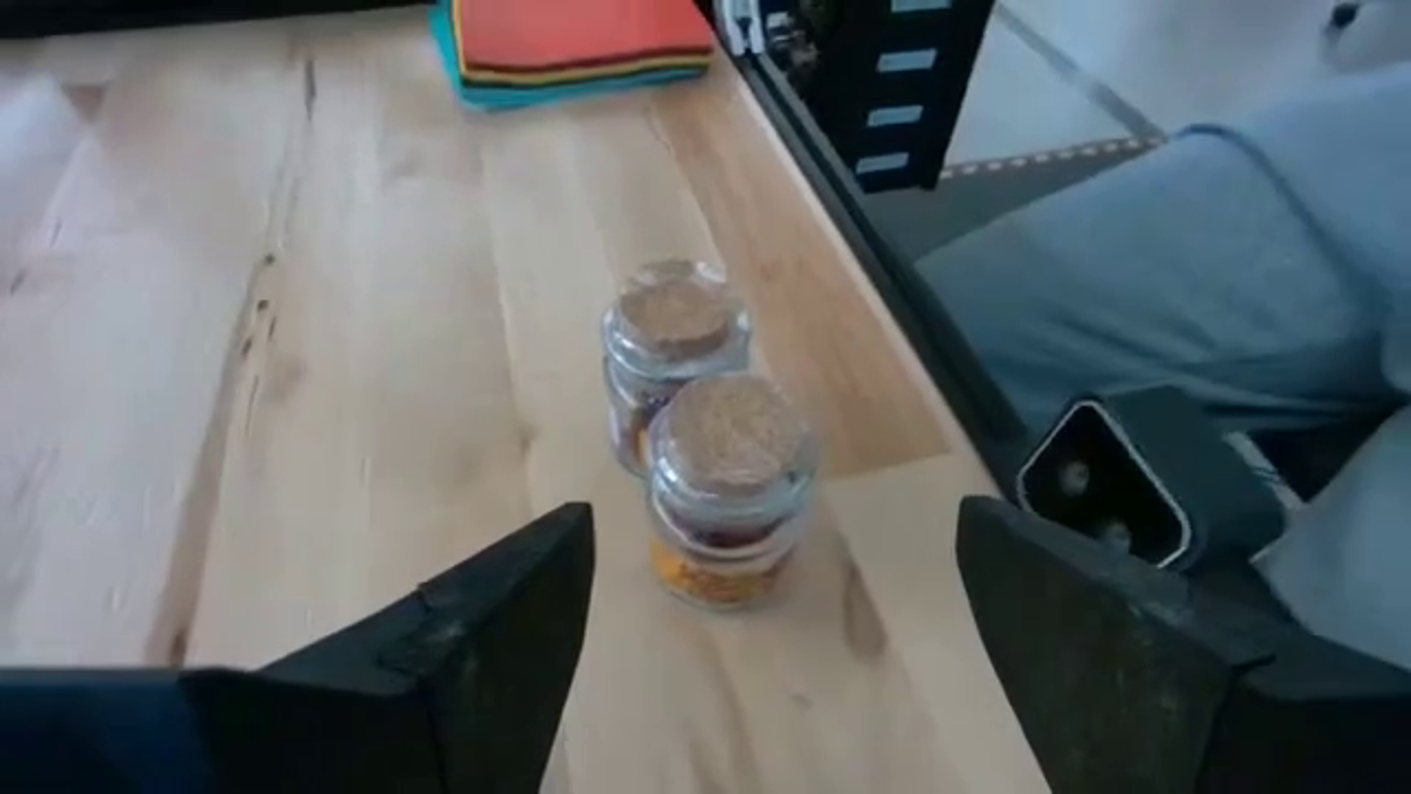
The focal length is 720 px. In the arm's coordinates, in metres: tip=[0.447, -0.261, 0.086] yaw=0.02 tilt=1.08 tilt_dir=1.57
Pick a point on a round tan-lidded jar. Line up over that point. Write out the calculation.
Round tan-lidded jar: pixel (673, 320)
Going straight down, the gripper lands at: (742, 725)
Gap right in the picture ≈ -0.019 m
Gap up in the picture ≈ 0.078 m
Picture right, in the arm's axes = (cos(yaw), sin(yaw)) = (cos(0.02), sin(0.02)) = (1.000, 0.020)
Picture up, in the arm's axes = (-sin(yaw), cos(yaw)) = (-0.020, 1.000)
Move = gap right × picture right + gap up × picture up = -0.019 × (1.000, 0.020) + 0.078 × (-0.020, 1.000) = (-0.021, 0.078) m
Goal = tip + move = (0.447, -0.261) + (-0.021, 0.078) = (0.426, -0.183) m
Distance to move = √((-0.021)² + 0.078²) = 0.081 m
Already lined up (within 0.02 m)? 0.081 ≥ 0.02, so no
